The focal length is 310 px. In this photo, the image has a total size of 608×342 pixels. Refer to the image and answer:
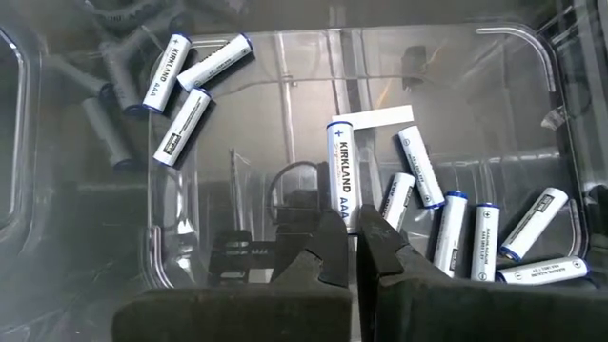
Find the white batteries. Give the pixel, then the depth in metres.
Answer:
(343, 188), 0.108 metres

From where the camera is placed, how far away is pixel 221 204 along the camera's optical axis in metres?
0.158

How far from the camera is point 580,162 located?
0.164 meters

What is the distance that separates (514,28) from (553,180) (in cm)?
9.1

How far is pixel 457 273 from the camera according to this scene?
0.502 ft

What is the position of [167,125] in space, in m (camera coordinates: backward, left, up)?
(-0.165, 0.073, 0.024)

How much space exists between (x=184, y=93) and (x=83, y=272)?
0.338ft

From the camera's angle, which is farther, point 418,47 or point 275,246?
point 418,47

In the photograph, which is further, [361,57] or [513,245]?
[361,57]

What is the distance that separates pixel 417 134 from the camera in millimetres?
159

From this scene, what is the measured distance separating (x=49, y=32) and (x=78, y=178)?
0.087 meters

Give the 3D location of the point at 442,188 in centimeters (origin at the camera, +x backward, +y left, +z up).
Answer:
(-16.2, -7.3, -0.9)

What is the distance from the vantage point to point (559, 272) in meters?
0.149

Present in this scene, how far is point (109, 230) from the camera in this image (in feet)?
0.513

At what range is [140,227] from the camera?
15.7 cm

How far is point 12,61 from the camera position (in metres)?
0.171

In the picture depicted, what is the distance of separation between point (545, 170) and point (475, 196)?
0.043 meters

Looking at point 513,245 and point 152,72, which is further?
point 152,72
